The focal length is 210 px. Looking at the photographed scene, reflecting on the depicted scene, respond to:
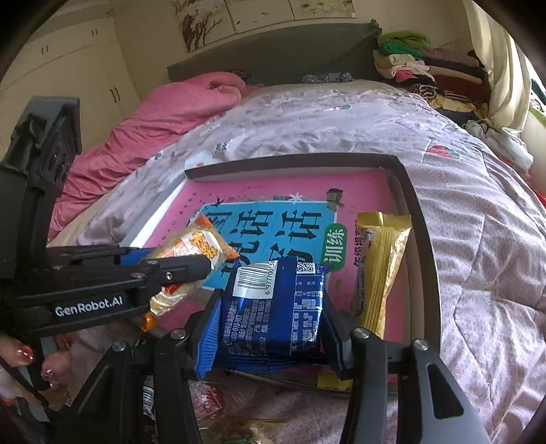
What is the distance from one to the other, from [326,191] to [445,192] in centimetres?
14.5

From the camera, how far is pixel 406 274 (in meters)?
0.129

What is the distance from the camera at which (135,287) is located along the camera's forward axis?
0.079m

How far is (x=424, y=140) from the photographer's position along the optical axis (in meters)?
0.283

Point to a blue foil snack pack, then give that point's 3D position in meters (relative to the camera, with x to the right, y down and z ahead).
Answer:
(273, 307), at (0.001, 0.033, 0.097)

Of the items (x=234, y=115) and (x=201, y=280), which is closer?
(x=201, y=280)

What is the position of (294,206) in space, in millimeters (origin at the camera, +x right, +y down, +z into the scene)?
(25, -34, 216)

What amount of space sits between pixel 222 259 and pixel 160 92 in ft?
2.544

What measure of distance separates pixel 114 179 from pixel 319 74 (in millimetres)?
1732

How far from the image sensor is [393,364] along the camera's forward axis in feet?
0.199

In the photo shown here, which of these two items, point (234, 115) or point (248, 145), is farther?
point (234, 115)

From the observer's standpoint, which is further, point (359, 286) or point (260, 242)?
point (260, 242)

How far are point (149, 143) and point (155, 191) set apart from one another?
42.1cm

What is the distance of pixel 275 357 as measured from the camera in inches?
3.45

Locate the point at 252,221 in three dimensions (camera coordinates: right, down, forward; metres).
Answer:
(-0.019, -0.018, 0.216)

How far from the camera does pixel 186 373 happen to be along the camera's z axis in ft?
0.198

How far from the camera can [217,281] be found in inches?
6.83

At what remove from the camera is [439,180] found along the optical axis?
19.0cm

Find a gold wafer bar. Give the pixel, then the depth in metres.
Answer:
(379, 269), 0.105 metres
